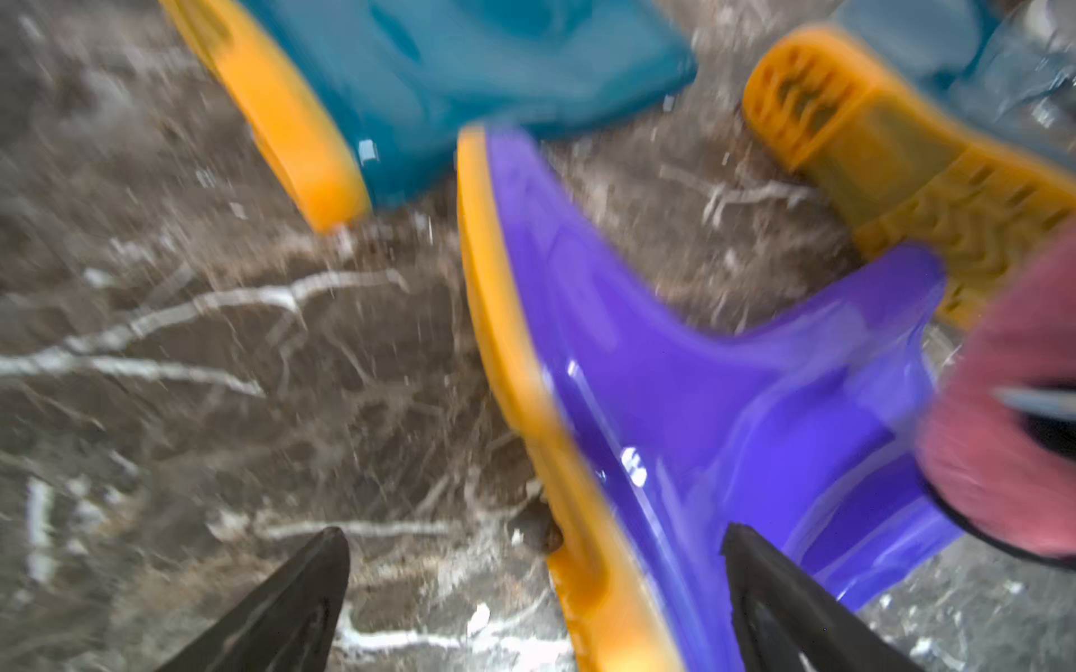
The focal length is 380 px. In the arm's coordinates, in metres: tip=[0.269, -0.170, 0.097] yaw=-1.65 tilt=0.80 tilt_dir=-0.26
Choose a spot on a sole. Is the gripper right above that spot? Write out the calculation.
Sole: pixel (917, 178)
Going straight down, the gripper lands at: (499, 509)
Error right in the image ≈ 0.237 m
Error up in the image ≈ 0.168 m
Image right, in the arm's axes = (cos(yaw), sin(yaw)) = (cos(-1.65), sin(-1.65)) = (-0.079, -0.997)
Image up, in the arm's axes = (-sin(yaw), cos(yaw)) = (0.997, -0.079)
Move = error right × image right + error up × image up = 0.237 × (-0.079, -0.997) + 0.168 × (0.997, -0.079) = (0.149, -0.250) m
New position = tip + move = (0.269, -0.170) + (0.149, -0.250) = (0.418, -0.420) m
Distance to move = √(0.149² + (-0.250)²) = 0.291 m
Lined up (within 0.02 m)? 0.291 ≥ 0.02, so no
